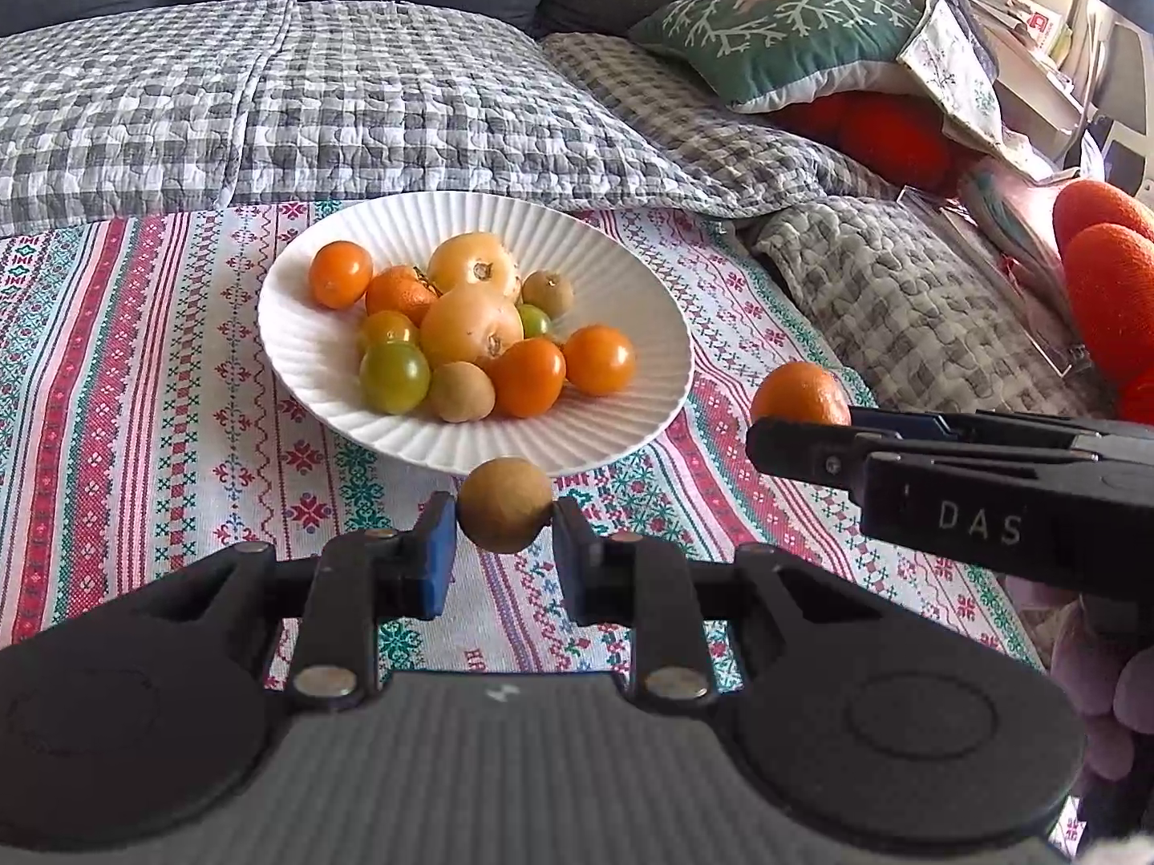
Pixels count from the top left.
Would the kiwi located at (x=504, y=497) need a longer hook than the orange tomato located at (x=598, y=356) to pull it in to the camera?
A: no
B: yes
Answer: A
If the arm drove the camera straight at either of the kiwi or the orange tomato located at (x=598, y=356) at the same speed, which would leave less time to stop before impact?
A: the kiwi
B: the orange tomato
Answer: A
Which is horizontally closer to the image's left edge, the orange tomato located at (x=598, y=356) or the green tomato located at (x=393, y=370)?
A: the orange tomato
B: the green tomato
Answer: B
Rotate this image 180 degrees: would the orange tomato located at (x=598, y=356) then appear lower than the kiwi?
A: no
B: yes
Answer: B
If your eyes travel down the frame, which of the orange tomato located at (x=598, y=356) or the kiwi is the final one they meet?
A: the orange tomato
B: the kiwi
Answer: B
